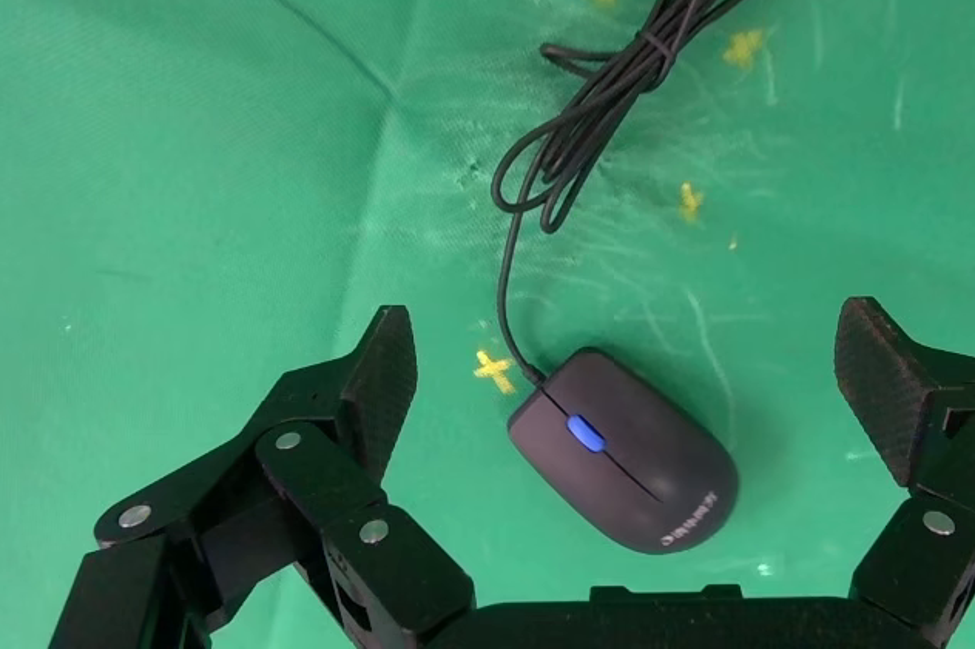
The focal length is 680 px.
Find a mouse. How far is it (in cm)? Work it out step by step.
Pixel: (633, 463)
Edges: (578, 512), (675, 406)
Span in pixels = sqrt((675 - 578)**2 + (512 - 406)**2) = 144 px
Physical span ~ 6.1 cm
Depth = focal length * physical span / span in pixels = 680 * 6.1 / 144 = 28.8 cm
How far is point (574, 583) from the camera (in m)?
0.325
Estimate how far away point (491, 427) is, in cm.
28.4
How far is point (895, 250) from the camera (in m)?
0.289
